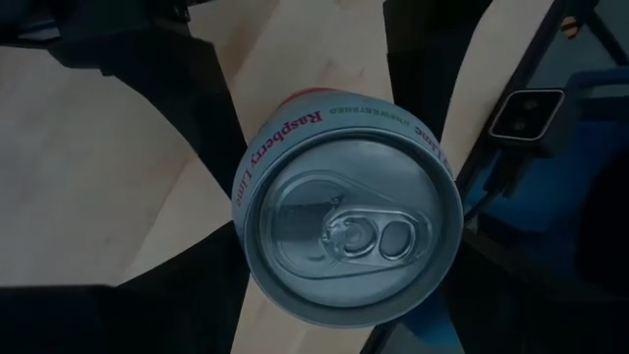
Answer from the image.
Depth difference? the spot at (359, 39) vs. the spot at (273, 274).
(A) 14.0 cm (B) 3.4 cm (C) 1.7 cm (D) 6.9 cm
A
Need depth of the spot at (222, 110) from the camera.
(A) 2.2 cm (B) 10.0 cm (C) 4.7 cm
B
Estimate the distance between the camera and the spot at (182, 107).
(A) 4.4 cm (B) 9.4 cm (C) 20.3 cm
B
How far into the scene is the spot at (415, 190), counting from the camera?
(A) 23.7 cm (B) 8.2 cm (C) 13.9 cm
B
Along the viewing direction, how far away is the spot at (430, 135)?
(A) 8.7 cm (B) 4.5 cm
A
